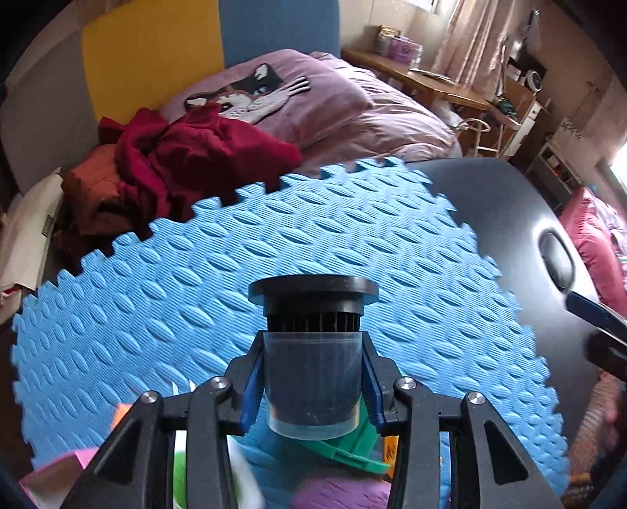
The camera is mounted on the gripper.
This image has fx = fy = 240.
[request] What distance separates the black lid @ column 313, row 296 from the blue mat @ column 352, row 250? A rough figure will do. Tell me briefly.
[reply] About 11 cm.
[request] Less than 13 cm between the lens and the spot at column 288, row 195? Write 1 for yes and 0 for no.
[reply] 0
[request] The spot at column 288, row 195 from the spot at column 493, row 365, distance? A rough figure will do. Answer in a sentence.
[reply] I'd say 25 cm.
